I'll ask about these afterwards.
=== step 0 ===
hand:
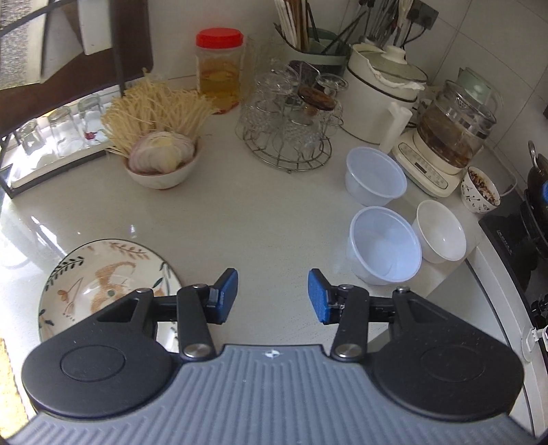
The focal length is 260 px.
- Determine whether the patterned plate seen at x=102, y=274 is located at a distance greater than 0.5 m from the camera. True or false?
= false
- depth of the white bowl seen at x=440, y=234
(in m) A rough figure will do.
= 0.40
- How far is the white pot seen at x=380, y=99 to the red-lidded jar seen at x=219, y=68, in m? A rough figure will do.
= 0.32
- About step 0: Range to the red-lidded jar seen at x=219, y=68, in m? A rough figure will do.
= 0.43
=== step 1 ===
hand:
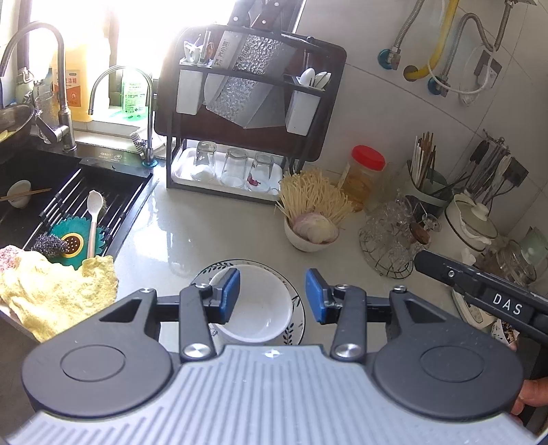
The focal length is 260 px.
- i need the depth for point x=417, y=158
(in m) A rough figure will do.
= 0.58
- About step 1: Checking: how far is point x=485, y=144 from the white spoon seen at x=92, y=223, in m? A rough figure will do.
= 1.08
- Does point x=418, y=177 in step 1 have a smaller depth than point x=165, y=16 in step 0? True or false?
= false
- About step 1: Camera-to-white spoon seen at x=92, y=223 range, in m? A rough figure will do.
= 0.50
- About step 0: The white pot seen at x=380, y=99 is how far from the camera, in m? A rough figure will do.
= 0.44
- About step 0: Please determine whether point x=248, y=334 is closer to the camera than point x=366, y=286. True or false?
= true
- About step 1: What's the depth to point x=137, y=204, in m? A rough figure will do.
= 0.51
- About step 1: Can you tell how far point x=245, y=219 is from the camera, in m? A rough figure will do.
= 0.56
